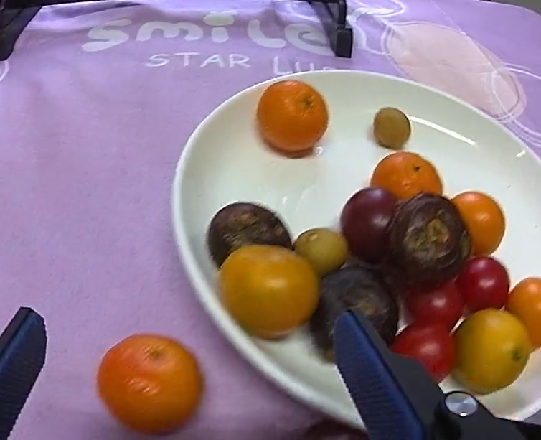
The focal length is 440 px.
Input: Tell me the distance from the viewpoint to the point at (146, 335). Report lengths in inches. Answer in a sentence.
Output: Relative to the camera, the point at (146, 335) sits at a depth of 6.7 inches.
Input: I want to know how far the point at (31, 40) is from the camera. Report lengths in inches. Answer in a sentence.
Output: Measured from the camera, the point at (31, 40) is 14.8 inches away.
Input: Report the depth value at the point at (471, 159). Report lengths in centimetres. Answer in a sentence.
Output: The point at (471, 159) has a depth from the camera of 29.9 centimetres.
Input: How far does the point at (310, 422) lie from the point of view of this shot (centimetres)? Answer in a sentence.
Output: The point at (310, 422) has a depth from the camera of 18.1 centimetres.
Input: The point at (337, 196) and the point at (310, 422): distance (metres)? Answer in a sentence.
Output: The Euclidean distance from the point at (337, 196) to the point at (310, 422) measures 0.136 metres.
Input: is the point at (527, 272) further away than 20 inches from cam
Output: no
